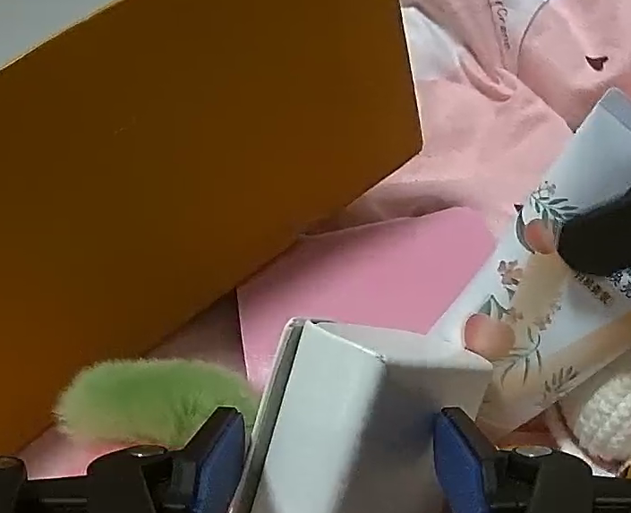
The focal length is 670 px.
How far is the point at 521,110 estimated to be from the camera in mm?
344

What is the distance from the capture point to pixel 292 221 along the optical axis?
10.19 inches

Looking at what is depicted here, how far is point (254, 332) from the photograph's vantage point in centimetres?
24.0

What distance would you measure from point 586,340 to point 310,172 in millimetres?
124

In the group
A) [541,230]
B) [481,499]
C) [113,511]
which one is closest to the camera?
[113,511]

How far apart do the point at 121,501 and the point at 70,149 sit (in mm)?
131

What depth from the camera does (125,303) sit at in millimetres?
227

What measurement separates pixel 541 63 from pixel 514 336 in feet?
0.703

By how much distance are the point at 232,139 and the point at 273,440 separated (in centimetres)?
11.9

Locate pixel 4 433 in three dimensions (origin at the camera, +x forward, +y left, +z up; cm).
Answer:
(21.6, 11.2, -6.3)

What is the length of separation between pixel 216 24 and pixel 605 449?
17.6cm

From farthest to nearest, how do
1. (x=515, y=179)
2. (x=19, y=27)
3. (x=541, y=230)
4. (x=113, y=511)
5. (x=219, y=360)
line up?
1. (x=19, y=27)
2. (x=515, y=179)
3. (x=219, y=360)
4. (x=541, y=230)
5. (x=113, y=511)

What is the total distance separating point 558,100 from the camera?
0.334m

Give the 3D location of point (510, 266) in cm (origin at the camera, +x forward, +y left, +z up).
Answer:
(17.7, -5.3, -0.3)

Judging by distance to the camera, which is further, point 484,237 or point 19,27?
point 19,27

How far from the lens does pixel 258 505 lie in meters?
0.137

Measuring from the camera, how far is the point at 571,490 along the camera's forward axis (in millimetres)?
87

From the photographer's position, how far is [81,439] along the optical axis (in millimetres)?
176

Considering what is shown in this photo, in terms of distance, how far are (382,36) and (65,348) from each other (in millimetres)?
163

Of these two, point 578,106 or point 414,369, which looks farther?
point 578,106

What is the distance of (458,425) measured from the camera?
0.128 meters

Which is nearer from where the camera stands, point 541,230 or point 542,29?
point 541,230

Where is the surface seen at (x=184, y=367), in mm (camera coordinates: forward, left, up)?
(190, 38, -32)
